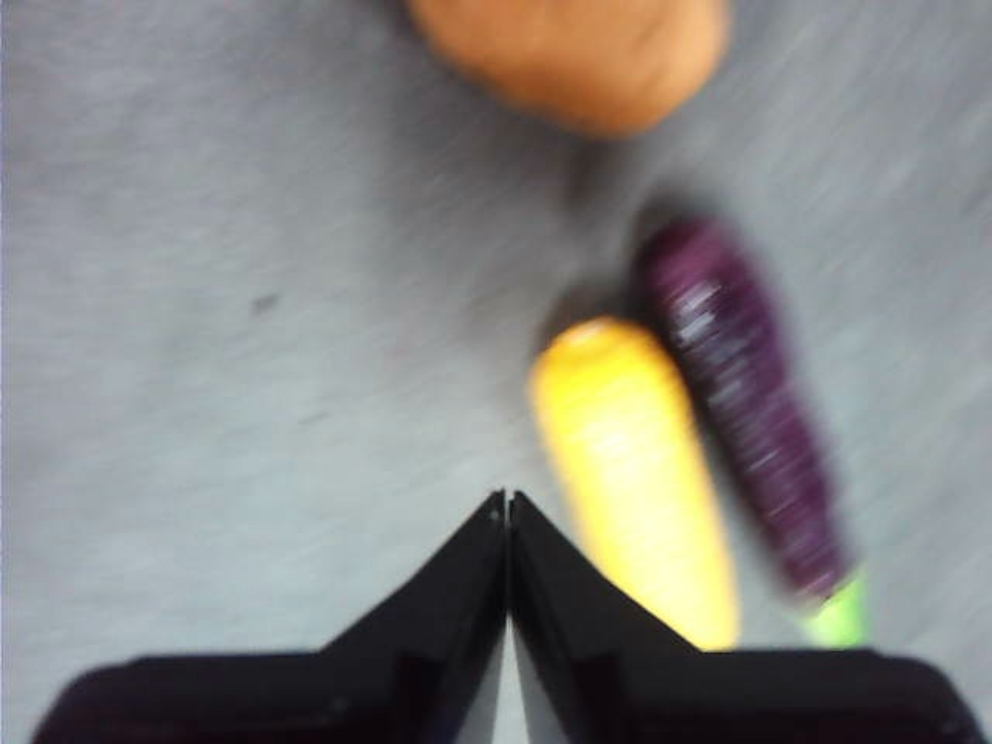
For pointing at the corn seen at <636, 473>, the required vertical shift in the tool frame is down.
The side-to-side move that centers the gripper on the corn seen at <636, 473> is 3.9cm to the right.
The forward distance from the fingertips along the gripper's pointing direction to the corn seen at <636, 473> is 7.6cm.
